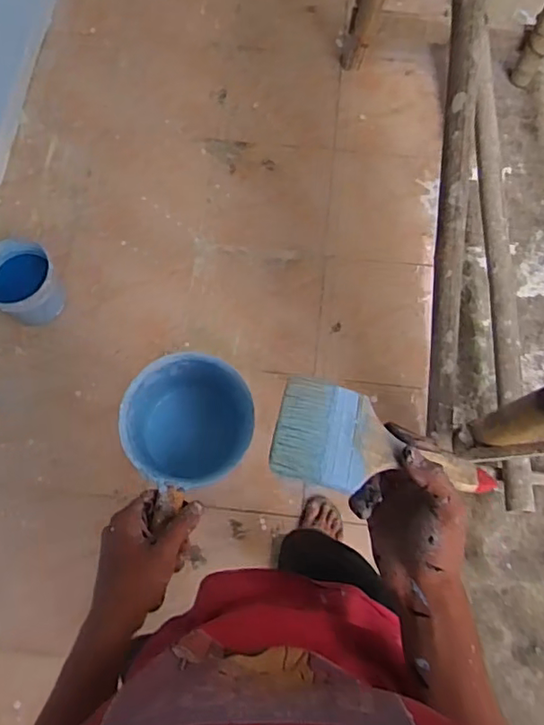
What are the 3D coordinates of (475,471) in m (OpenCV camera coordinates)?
(0.178, 0.096, 0.503)

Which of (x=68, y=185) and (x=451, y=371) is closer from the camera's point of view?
(x=451, y=371)

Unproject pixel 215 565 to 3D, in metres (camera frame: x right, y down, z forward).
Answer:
(-0.147, 0.533, 1.505)

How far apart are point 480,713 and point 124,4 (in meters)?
2.372

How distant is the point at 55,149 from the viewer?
188.0 cm

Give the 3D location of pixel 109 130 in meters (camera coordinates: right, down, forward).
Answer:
(-0.540, -0.774, 1.914)

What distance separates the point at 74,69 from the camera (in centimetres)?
198.4

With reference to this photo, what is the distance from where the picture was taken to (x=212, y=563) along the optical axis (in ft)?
4.962

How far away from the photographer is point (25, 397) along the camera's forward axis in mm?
1626

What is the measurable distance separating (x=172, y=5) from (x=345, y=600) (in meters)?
2.191

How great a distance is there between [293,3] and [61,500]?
1856 mm

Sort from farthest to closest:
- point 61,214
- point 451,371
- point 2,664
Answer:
point 61,214 > point 2,664 > point 451,371

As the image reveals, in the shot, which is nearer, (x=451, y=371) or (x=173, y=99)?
(x=451, y=371)

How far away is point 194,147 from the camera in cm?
188.6

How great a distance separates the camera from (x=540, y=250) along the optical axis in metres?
1.743

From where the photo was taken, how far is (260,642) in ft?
1.861

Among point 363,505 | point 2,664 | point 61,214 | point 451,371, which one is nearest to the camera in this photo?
point 363,505

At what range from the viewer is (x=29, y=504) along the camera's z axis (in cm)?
155.4

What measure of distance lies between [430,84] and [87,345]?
1.403 meters

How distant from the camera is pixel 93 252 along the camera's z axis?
5.651 feet

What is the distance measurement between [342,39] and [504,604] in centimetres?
184.3

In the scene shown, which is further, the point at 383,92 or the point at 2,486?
the point at 383,92

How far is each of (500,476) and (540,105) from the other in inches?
52.20
